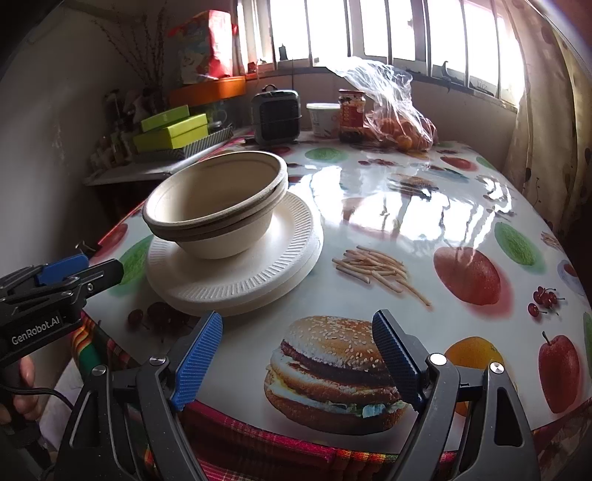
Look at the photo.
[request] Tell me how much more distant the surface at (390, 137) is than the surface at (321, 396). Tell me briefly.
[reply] That's about 344 millimeters.
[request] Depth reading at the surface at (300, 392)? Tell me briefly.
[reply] About 120 millimeters.
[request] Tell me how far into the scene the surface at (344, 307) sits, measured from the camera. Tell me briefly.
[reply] 167 millimeters.
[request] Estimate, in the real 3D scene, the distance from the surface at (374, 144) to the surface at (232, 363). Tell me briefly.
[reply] Around 544 millimeters.
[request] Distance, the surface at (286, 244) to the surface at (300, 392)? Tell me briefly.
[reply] It's about 123 millimeters.
